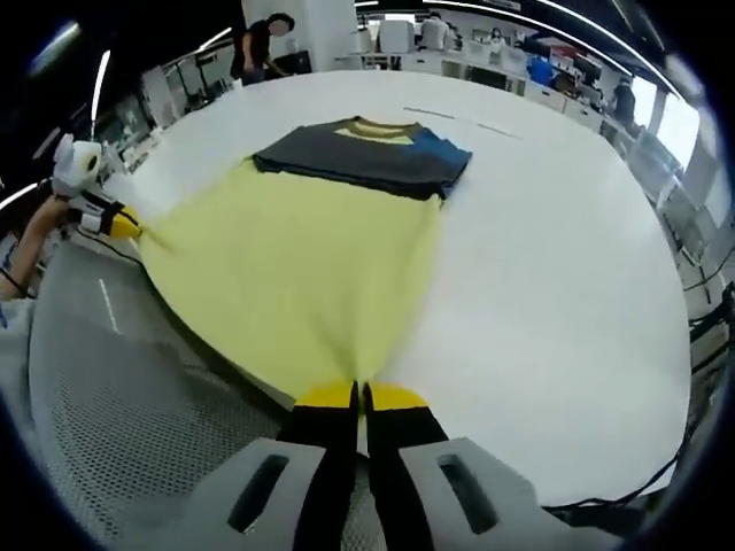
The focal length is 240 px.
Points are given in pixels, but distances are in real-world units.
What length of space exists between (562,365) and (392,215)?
8.74 inches

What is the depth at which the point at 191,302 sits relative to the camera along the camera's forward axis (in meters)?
0.20

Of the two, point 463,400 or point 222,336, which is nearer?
point 463,400

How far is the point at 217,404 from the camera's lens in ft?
0.47

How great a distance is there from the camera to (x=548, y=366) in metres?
0.15

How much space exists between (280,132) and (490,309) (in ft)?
1.66

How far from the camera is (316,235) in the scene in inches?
9.36

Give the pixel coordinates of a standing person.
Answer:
(258, 46)

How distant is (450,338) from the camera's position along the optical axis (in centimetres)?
17.4

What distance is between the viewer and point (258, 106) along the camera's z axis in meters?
0.64

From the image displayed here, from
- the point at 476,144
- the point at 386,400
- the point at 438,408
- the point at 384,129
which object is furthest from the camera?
the point at 384,129

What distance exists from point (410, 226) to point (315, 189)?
131 millimetres

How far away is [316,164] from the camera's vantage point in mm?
316

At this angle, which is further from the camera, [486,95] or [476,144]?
[486,95]

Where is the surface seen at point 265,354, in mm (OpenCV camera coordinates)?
(-72, 57, 164)

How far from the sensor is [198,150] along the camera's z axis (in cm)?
48.0

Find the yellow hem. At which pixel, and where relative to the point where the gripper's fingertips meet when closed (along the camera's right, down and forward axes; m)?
(299, 276), offset (-0.068, -0.056, 0.083)

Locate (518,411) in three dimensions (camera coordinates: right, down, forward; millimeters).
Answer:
(115, 100, 133)

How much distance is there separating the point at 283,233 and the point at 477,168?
0.913 feet
